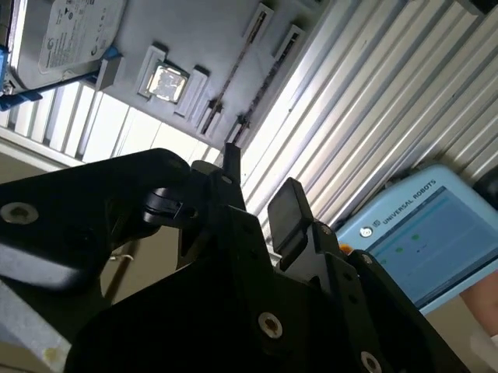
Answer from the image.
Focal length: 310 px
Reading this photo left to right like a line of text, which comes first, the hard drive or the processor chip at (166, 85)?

the hard drive

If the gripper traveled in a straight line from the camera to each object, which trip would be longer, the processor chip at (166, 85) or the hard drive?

the processor chip

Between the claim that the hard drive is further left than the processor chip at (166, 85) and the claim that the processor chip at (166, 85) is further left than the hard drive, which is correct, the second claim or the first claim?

the first claim

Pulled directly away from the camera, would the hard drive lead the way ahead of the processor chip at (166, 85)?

no

